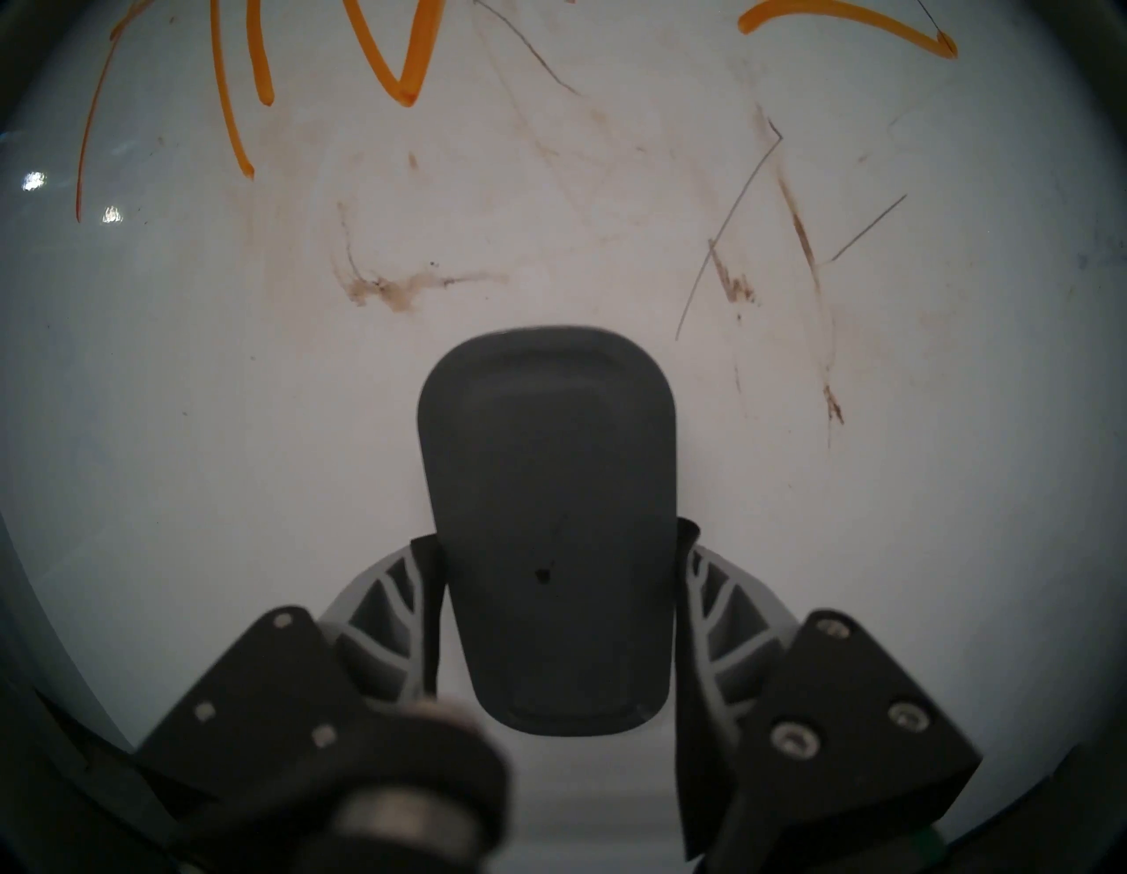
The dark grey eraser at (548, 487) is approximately 58 millimeters in width.
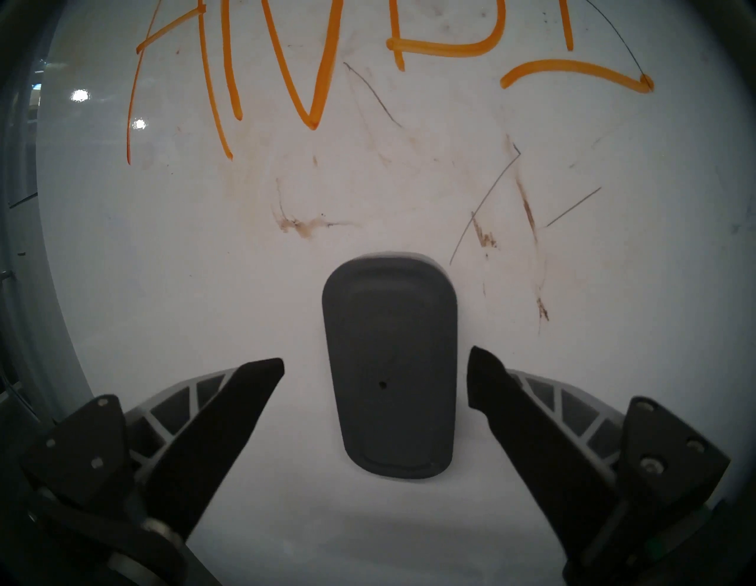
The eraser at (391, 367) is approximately 59 millimeters in width.
